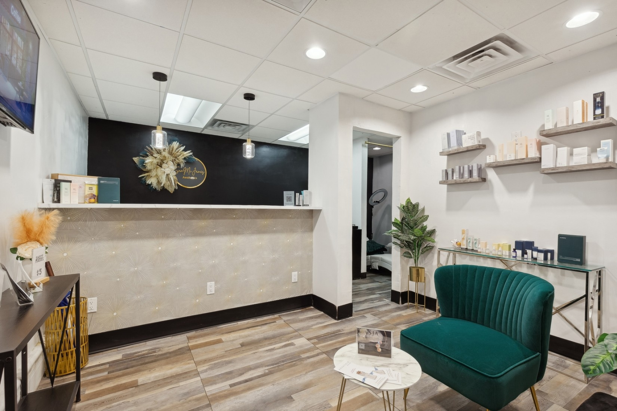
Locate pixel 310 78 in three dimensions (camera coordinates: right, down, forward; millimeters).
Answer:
(19, -1302, 2996)

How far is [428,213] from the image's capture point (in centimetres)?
383

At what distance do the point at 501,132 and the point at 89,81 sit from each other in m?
4.38

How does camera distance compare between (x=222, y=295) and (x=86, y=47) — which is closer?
(x=86, y=47)

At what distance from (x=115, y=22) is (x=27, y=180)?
1266 millimetres

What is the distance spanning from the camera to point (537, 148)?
2.72 meters

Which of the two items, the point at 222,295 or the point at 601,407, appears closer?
the point at 601,407

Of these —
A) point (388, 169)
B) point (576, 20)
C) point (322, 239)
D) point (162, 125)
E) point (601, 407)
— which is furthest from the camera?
point (388, 169)

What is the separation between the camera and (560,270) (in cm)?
264

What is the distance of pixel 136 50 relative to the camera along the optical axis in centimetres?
248

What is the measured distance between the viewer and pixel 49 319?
84.8 inches

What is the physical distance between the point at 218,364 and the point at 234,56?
2.62m

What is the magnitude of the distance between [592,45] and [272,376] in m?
3.68

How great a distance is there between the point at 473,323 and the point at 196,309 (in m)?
2.54

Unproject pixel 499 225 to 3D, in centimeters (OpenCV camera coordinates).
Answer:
(202, 21, 310)

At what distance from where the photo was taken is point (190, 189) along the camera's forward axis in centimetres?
498

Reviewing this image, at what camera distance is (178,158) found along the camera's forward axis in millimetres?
4793

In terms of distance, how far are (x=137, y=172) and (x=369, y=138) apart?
3999 millimetres

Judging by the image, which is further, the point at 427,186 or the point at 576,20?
the point at 427,186

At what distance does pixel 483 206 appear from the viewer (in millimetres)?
3246

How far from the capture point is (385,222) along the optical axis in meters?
6.71

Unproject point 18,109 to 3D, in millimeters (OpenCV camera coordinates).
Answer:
(-1480, -490, 1494)

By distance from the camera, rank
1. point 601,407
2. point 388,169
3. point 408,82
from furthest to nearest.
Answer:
point 388,169, point 408,82, point 601,407
